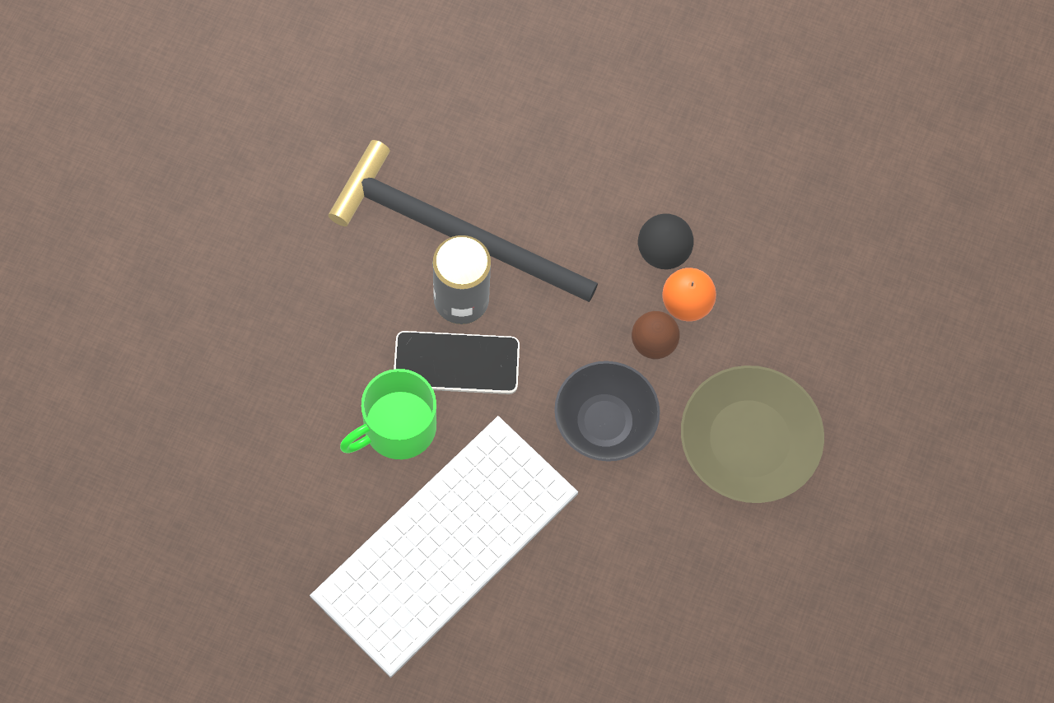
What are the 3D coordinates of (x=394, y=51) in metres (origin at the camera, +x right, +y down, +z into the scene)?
(-0.166, -0.375, 2.487)

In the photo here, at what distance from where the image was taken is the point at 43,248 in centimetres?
238.0

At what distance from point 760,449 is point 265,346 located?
59.4 cm

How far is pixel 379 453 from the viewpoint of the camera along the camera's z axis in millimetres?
2307

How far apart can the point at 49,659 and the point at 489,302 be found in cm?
65.1

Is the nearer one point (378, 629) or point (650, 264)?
point (378, 629)

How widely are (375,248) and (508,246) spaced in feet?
0.532

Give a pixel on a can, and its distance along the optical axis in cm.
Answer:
[461, 279], 225.4 cm

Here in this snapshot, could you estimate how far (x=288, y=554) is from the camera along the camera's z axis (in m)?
2.263

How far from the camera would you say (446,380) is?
2332 millimetres

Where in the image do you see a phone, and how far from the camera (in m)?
(460, 360), 2.341 m

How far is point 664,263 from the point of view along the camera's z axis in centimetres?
235.5

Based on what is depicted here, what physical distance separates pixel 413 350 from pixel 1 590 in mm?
542

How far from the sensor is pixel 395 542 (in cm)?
225.5

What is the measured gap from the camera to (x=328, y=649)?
222.8 cm

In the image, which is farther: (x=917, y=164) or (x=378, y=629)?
(x=917, y=164)

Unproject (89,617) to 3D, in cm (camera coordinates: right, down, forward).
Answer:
(-49.1, 29.9, 223.0)

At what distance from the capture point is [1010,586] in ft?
7.481
